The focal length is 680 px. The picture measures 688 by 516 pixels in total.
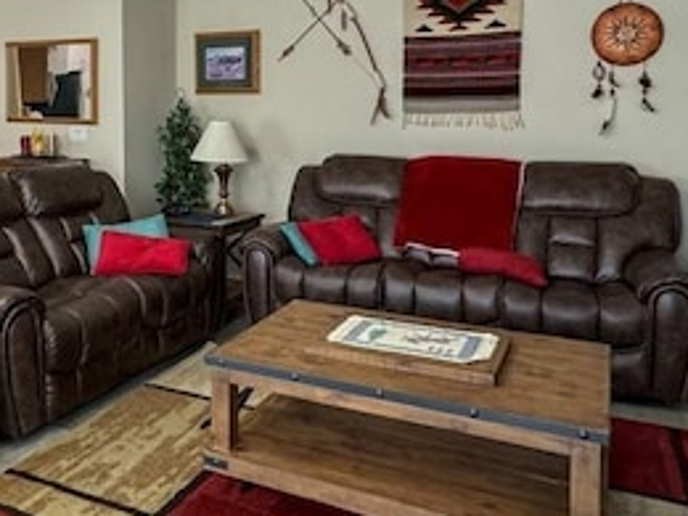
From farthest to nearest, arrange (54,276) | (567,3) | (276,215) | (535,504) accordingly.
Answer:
(276,215), (567,3), (54,276), (535,504)

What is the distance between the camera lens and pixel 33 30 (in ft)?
14.6

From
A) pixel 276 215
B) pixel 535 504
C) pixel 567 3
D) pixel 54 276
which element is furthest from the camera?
pixel 276 215

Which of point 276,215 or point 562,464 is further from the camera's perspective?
point 276,215

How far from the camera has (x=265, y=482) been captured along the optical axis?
7.59ft

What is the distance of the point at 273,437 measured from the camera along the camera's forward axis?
250 centimetres

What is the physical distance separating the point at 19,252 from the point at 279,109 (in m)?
2.11

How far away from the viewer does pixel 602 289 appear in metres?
3.38

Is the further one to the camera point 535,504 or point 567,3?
point 567,3

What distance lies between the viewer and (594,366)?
2.48 meters

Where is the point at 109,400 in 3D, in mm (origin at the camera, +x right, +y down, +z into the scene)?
(-1060, 606, 3054)

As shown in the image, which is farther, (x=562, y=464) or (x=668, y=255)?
(x=668, y=255)

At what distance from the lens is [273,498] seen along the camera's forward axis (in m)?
2.44

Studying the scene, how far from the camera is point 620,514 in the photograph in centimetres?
255

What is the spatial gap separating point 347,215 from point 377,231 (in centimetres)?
19

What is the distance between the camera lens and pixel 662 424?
3.22m

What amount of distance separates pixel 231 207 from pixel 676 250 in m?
2.64

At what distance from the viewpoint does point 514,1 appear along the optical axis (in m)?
4.02

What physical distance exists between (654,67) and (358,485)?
9.49 feet

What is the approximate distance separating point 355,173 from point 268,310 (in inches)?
39.7

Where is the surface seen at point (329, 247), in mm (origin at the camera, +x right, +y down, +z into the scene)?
(-110, -89, 3706)

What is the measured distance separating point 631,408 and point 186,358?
2057 mm

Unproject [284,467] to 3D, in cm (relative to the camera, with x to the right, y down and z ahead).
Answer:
(-22, 63, 233)
